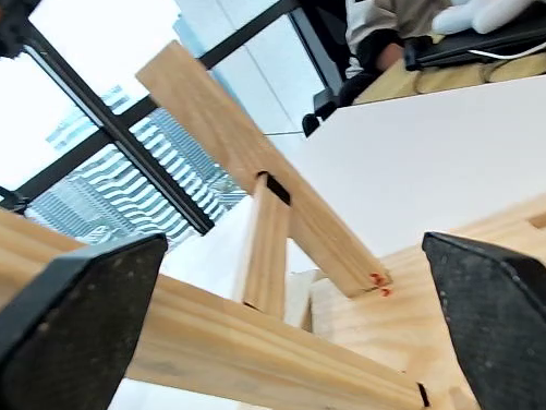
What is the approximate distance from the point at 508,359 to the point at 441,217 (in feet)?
0.880

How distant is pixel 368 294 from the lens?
0.832 ft

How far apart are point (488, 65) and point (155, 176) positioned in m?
1.220

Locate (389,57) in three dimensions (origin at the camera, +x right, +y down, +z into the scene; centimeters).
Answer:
(33.2, -41.8, 94.4)

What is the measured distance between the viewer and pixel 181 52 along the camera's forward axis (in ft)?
0.636

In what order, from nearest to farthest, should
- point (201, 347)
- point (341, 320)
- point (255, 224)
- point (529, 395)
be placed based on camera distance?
1. point (529, 395)
2. point (201, 347)
3. point (255, 224)
4. point (341, 320)

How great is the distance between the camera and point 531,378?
0.054 metres

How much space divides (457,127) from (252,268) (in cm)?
36.8

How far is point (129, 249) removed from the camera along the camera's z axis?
0.079 m

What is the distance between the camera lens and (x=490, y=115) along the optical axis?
1.249 feet

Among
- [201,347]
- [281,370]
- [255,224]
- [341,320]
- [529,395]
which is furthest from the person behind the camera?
[341,320]

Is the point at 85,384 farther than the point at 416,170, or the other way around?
the point at 416,170

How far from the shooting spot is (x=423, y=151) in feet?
1.321

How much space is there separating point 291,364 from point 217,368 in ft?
0.098

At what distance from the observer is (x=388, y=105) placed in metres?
0.566

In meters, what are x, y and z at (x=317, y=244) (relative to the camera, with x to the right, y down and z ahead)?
(0.033, 0.030, 0.241)

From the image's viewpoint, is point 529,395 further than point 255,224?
No

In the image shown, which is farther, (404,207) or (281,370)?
(404,207)

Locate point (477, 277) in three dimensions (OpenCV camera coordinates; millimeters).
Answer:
(46, 16, 71)

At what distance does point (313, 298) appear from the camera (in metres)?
0.283

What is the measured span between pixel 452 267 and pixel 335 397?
0.089m

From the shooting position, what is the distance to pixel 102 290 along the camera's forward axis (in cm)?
6.9

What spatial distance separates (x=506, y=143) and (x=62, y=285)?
0.393 m
